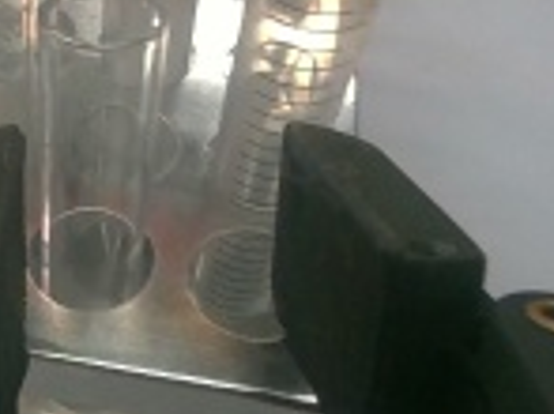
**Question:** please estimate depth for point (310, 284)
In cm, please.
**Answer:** 9.2 cm

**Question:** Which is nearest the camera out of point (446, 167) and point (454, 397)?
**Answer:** point (454, 397)

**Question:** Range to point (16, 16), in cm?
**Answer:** 10.6 cm

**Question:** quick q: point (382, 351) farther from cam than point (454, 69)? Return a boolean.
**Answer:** false

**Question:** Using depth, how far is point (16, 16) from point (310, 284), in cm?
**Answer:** 5.3 cm

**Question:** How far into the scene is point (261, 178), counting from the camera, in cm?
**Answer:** 12.5 cm

